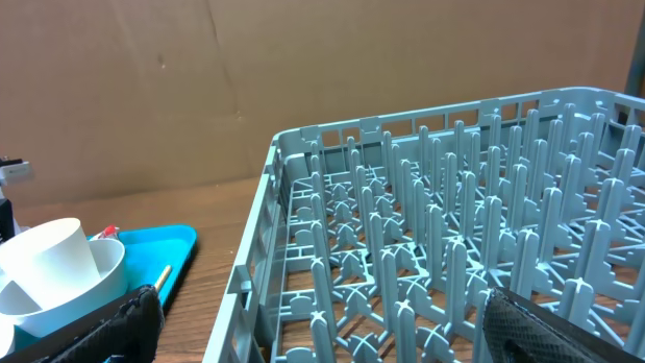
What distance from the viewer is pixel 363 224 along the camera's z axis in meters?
0.42

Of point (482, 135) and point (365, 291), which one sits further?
point (482, 135)

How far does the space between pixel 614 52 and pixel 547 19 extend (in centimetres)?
13.4

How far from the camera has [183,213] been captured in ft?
1.84

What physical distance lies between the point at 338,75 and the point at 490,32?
25.4cm

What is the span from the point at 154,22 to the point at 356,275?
49.3cm

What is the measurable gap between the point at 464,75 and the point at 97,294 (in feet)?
1.97

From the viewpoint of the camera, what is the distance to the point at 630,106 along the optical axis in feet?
1.45

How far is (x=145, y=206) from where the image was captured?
610 mm

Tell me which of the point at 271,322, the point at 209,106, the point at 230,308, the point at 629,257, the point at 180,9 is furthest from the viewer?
the point at 209,106

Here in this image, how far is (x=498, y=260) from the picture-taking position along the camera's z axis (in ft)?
1.08

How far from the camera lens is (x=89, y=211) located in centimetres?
63.0

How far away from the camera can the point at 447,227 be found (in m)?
0.40

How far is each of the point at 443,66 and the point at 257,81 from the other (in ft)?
1.03

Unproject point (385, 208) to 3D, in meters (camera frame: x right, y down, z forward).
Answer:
(0.078, 0.033, 0.425)

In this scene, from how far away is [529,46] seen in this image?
55.2cm

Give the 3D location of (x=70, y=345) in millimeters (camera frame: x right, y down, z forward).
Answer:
(-47, 31, 63)

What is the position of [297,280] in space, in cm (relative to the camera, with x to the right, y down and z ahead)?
(-2.7, 10.7, 36.9)

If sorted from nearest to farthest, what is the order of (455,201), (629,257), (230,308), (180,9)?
(230,308)
(629,257)
(455,201)
(180,9)

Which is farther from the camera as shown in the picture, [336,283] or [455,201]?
[455,201]

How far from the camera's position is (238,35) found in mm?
539

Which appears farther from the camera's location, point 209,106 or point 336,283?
point 209,106

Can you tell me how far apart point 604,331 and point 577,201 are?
168 mm
